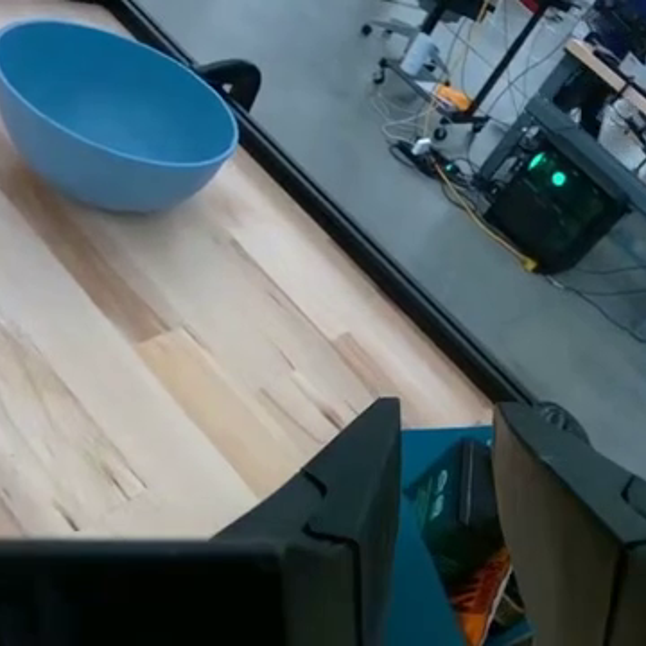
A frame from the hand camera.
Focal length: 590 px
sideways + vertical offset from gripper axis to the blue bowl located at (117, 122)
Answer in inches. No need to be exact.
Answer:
left by 9 inches, up by 2 inches
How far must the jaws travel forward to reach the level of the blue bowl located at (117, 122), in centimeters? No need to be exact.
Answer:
~37 centimeters
